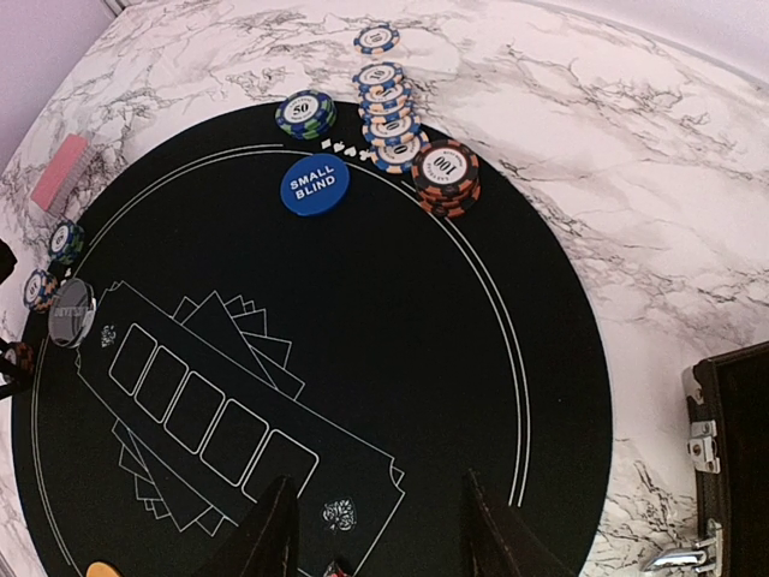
Q: In the camera's view, which way would the marble at (633, 141) need to slide to line up with the blue disc at (314, 186): left or right?
A: left
Q: If you nudge a selection box from the blue disc at (314, 186) to the marble at (633, 141) on this image using arrow keys, do you press right or left?
A: right
